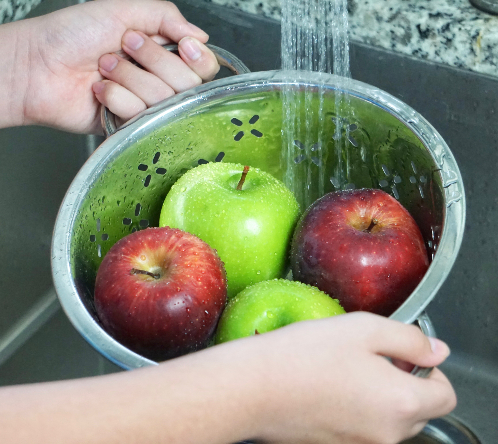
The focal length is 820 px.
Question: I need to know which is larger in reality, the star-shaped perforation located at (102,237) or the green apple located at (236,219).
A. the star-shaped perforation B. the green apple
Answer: B.

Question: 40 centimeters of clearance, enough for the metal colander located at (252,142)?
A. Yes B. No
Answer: A.

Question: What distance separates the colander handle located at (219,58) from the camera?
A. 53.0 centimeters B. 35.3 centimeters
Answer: A.

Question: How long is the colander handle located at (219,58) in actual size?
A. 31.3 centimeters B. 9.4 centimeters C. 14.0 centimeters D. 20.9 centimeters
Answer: B.

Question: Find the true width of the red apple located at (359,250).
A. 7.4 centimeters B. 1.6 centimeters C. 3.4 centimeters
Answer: A.

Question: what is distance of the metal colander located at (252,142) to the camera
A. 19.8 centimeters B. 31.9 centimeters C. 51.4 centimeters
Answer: C.

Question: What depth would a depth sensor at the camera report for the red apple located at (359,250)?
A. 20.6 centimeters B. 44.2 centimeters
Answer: B.

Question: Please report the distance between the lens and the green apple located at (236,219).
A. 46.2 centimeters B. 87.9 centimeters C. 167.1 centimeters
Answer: A.

